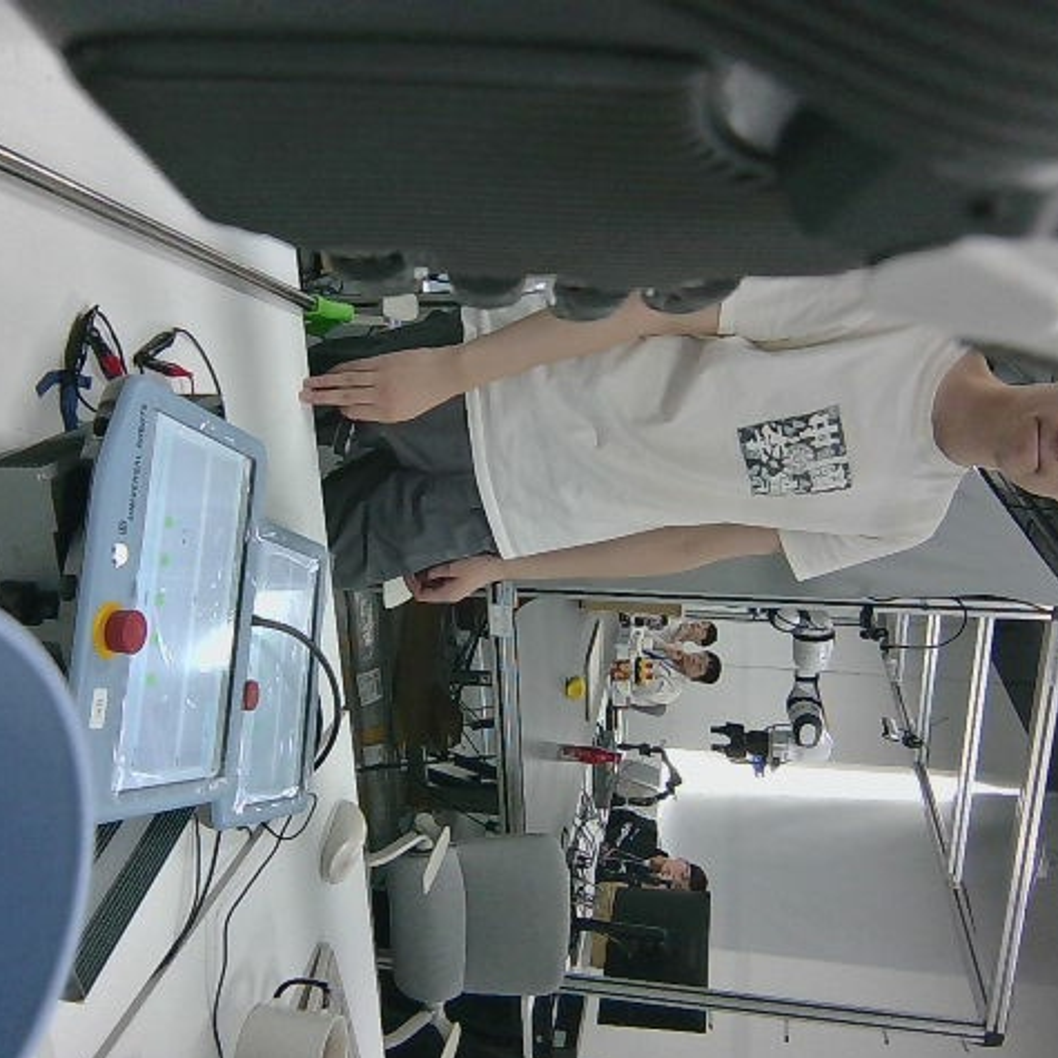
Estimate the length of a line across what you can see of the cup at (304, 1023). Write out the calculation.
True size ≈ 9.8 cm
Edges: (246, 1023), (346, 1023)
Size in the image = 346 - 246 = 100 px
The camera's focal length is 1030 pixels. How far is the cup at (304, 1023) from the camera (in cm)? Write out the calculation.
Distance from the camera = focal length × true size / size in the image = 1030 × 9.8 / 100 = 100.9 cm
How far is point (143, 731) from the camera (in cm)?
72.4
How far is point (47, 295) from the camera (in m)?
0.761
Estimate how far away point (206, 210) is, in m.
0.101
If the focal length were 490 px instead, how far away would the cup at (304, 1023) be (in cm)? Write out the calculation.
Distance from the camera = focal length × true size / size in the image = 490 × 9.8 / 100 = 48.0 cm
